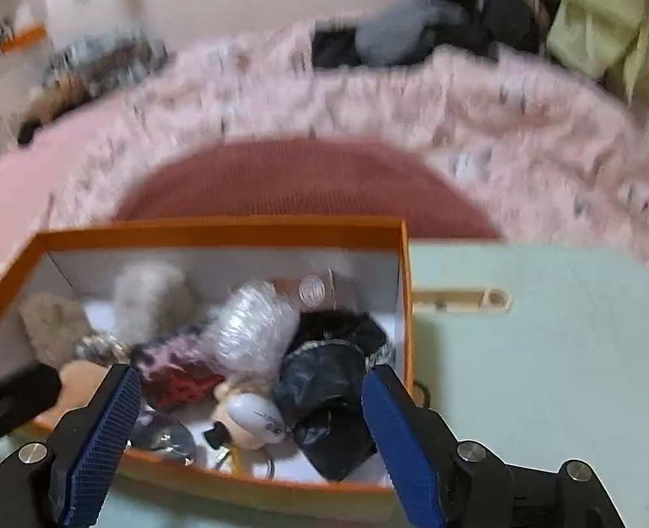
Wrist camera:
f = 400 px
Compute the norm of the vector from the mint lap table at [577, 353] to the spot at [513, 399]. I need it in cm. About 5.5 cm.
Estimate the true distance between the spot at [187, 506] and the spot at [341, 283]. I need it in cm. About 14.4 cm.
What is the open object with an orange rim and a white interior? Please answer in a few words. A box
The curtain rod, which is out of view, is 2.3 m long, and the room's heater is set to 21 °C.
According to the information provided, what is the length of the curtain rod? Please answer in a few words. 2.3 m
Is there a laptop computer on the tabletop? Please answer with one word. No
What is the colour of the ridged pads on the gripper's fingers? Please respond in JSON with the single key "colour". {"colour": "blue"}
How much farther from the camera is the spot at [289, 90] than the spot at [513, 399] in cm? About 44.3 cm.
